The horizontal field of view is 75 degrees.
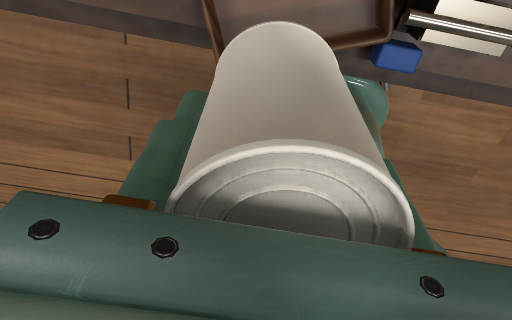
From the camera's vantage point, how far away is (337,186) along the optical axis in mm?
73

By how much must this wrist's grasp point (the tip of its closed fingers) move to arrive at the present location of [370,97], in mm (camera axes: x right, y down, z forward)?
(372, -191, 952)

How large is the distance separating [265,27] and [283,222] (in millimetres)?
92

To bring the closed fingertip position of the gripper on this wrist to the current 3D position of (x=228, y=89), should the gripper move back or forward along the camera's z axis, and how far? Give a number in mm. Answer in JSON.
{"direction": "back", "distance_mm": 54}

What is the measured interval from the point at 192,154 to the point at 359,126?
0.138 feet

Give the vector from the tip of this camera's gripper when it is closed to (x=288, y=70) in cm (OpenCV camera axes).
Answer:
(0.2, -1.0, -5.5)

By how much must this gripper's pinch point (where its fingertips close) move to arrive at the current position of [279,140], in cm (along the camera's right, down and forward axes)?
(-0.3, 1.2, -8.7)

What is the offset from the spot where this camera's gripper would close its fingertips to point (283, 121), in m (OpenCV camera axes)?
(-0.001, 0.008, -0.080)

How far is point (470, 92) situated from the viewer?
598 mm

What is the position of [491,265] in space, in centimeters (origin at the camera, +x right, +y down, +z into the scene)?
(5.0, 2.2, 7.1)

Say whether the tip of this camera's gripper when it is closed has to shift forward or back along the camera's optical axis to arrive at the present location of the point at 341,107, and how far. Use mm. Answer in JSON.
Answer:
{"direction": "back", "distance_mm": 66}

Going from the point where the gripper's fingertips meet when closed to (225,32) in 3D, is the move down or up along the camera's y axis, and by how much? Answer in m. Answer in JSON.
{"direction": "up", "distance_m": 0.168}

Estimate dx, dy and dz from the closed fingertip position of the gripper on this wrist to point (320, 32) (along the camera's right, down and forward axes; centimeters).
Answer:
(8.5, -16.6, 32.6)

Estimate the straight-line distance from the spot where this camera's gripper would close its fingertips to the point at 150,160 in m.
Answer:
0.07

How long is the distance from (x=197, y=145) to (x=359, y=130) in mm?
40

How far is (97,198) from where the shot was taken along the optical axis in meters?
1.75

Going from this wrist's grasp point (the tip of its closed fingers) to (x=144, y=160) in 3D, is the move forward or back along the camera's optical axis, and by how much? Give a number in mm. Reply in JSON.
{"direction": "back", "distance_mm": 54}

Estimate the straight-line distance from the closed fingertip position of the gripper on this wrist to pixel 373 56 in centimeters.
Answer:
39.2

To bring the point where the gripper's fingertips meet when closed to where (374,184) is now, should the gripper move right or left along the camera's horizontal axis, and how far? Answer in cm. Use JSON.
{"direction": "right", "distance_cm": 1.8}

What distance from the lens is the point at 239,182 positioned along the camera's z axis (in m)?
0.07
